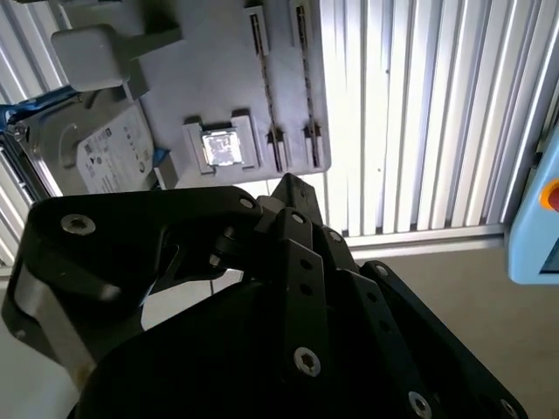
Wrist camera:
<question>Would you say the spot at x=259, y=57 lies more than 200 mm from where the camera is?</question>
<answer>Yes</answer>
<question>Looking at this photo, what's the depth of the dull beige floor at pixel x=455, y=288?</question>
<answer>460 mm</answer>
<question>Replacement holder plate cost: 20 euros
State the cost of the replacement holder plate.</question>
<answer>The replacement holder plate costs 20 euros.</answer>
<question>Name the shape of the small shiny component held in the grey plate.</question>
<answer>Roughly square</answer>
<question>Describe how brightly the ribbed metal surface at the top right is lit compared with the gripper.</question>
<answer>The ribbed metal surface is brightly lit, while the gripper is very dark.</answer>
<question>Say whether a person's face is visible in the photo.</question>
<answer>No, there is no person's face visible in the photo.</answer>
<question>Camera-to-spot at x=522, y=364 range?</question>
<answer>561 mm</answer>
